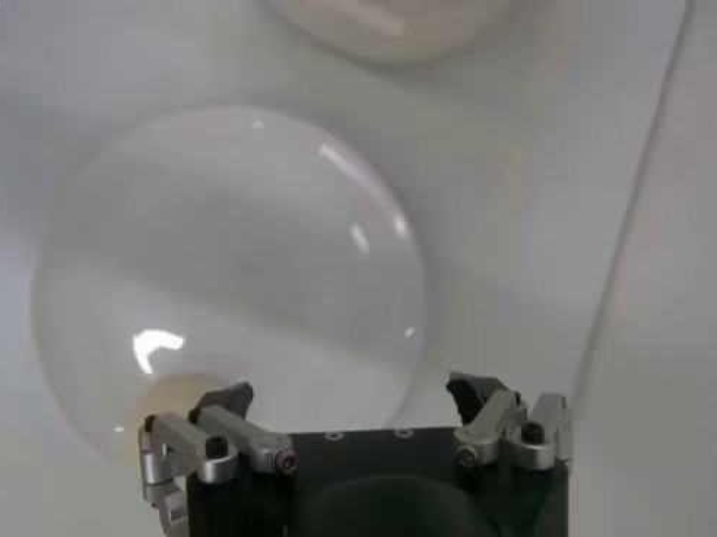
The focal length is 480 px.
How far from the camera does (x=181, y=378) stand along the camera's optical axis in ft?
1.240

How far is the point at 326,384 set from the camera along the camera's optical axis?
41.1 cm

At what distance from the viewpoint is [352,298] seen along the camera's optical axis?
0.419 metres

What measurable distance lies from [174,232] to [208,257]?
3.3 cm

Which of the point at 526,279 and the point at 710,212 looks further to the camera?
the point at 710,212

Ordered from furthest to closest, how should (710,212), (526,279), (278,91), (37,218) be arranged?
1. (710,212)
2. (526,279)
3. (278,91)
4. (37,218)

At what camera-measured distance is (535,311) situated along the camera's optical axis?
0.470 meters

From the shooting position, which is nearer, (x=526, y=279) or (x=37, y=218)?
(x=37, y=218)

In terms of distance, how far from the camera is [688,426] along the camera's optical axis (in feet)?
1.662

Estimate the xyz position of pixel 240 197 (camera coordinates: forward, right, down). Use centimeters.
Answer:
(39.7, -9.9, -5.9)

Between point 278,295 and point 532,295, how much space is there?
0.796ft

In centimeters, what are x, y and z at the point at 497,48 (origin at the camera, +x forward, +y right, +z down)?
(47.5, 13.3, -21.2)

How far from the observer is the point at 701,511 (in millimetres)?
506

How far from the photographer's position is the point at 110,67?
38.1cm

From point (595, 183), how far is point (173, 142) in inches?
15.79

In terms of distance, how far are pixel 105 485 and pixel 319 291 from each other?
0.761 feet

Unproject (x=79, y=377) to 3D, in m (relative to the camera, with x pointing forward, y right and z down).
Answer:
(0.360, -0.219, 0.085)

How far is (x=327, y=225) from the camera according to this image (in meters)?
0.414

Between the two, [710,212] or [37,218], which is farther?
[710,212]

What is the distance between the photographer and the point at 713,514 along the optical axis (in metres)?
0.509

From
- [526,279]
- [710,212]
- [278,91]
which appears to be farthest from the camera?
[710,212]

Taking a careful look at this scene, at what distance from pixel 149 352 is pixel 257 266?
0.111 meters

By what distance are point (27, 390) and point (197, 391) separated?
132 mm
